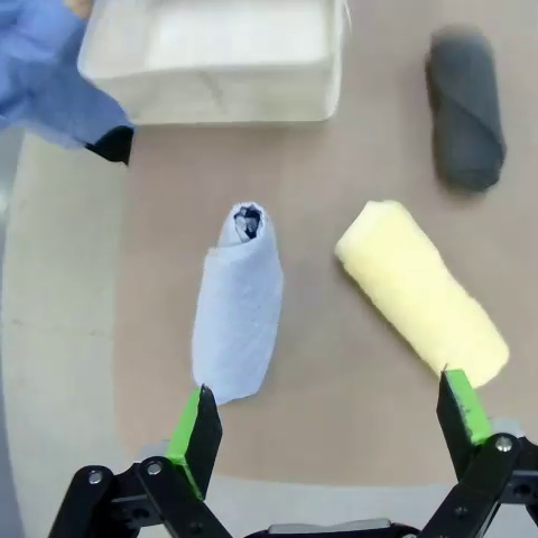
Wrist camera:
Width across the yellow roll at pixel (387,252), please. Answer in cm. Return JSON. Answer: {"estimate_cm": 8.1}
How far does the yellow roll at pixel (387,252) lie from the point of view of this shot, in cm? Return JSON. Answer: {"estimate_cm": 39.4}
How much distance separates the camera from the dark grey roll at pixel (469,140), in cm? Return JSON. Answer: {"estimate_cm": 40.1}
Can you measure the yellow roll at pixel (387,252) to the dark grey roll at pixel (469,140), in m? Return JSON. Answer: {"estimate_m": 0.162}
